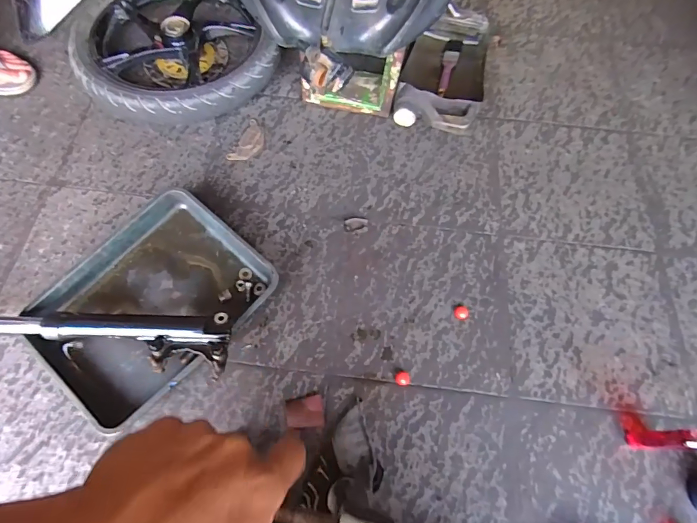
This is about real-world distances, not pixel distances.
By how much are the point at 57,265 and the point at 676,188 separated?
3.972 feet

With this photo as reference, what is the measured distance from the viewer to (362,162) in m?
0.830

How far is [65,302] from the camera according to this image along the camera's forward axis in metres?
0.653

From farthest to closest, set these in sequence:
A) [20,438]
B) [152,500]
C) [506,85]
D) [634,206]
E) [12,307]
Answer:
[506,85], [634,206], [12,307], [20,438], [152,500]

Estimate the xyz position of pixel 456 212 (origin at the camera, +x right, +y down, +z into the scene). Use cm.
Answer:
(20.8, -9.5, 79.1)

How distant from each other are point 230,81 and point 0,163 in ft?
1.620

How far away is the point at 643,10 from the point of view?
1097mm

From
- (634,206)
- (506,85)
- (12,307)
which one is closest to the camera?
(12,307)

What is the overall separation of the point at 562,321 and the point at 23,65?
3.947ft

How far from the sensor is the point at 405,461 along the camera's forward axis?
0.612 meters

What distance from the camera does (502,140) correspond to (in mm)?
876

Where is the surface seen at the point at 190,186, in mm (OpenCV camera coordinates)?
(-317, -149, 779)

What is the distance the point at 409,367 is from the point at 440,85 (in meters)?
0.633

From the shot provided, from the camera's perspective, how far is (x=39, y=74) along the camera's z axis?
85.7 centimetres

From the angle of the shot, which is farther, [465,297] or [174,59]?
[174,59]

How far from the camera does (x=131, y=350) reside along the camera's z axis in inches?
25.07

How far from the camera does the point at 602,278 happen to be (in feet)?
2.481

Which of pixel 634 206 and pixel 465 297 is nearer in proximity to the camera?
pixel 465 297

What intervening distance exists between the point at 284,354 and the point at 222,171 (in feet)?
1.290

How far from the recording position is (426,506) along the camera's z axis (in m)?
0.590

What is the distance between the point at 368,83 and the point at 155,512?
87.9 cm

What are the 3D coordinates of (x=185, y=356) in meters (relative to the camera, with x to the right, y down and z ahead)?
(-0.265, 0.154, 0.632)

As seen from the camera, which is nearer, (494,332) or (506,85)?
(494,332)
